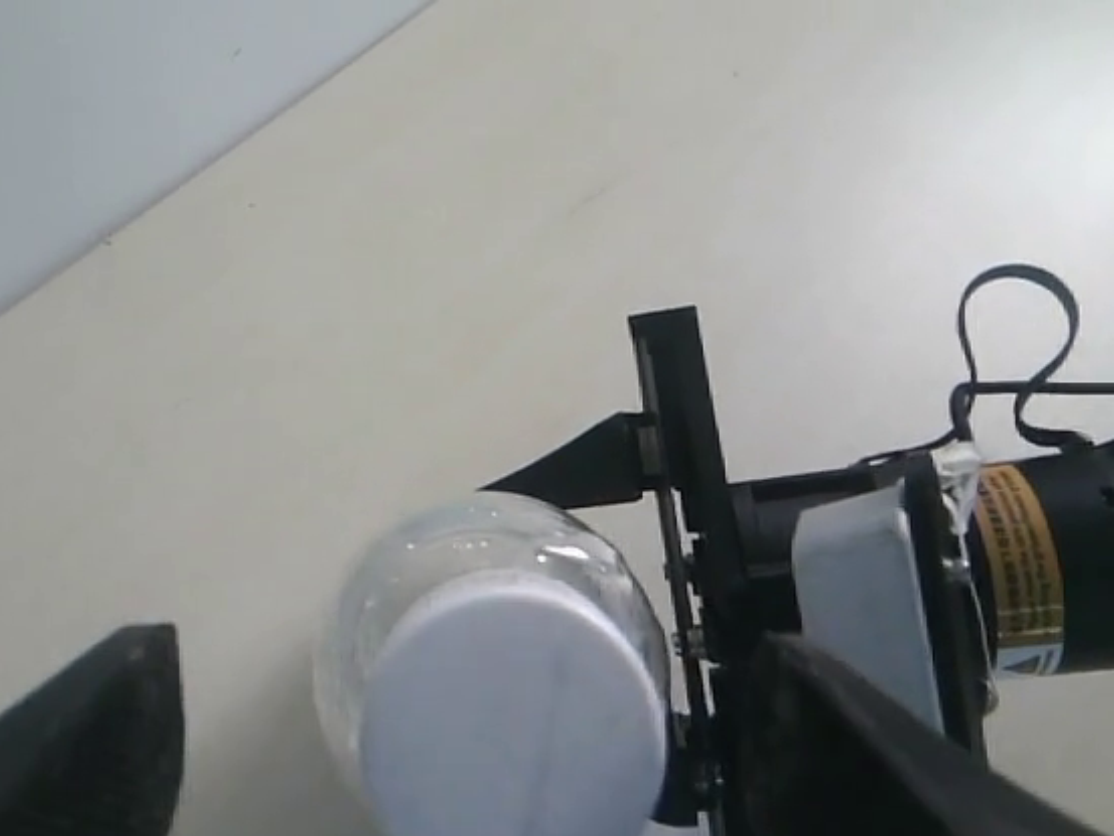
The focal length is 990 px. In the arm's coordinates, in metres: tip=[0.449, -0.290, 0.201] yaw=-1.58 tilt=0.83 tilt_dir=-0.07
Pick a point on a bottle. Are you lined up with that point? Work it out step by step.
Bottle: at (490, 665)
Spot straight below the gripper: (478, 703)
Gap right in the image ≈ 0.001 m
Gap up in the image ≈ 0.003 m
Image right, in the arm's axes = (cos(yaw), sin(yaw)) = (cos(-1.58), sin(-1.58)) = (-0.009, -1.000)
Image up, in the arm's axes = (-sin(yaw), cos(yaw)) = (1.000, -0.009)
Move = gap right * image right + gap up * image up = 0.001 * (-0.009, -1.000) + 0.003 * (1.000, -0.009) = (0.003, -0.001) m
Target = tip + move = (0.449, -0.290) + (0.003, -0.001) = (0.452, -0.291) m
Distance to move = sqrt(0.003^2 + (-0.001)^2) = 0.003 m
Lined up (within 0.02 m)? 0.003 < 0.02, so yes
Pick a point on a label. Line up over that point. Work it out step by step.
Label: at (1014, 524)
Spot straight below the gripper: (478, 703)
Gap right in the image ≈ 0.137 m
Gap up in the image ≈ 0.065 m
Image right, in the arm's axes = (cos(yaw), sin(yaw)) = (cos(-1.58), sin(-1.58)) = (-0.009, -1.000)
Image up, in the arm's axes = (-sin(yaw), cos(yaw)) = (1.000, -0.009)
Move = gap right * image right + gap up * image up = 0.137 * (-0.009, -1.000) + 0.065 * (1.000, -0.009) = (0.064, -0.138) m
Target = tip + move = (0.449, -0.290) + (0.064, -0.138) = (0.513, -0.428) m
Distance to move = sqrt(0.064^2 + (-0.138)^2) = 0.152 m
Lined up to begin with (within 0.02 m)? 0.152 >= 0.02, so no
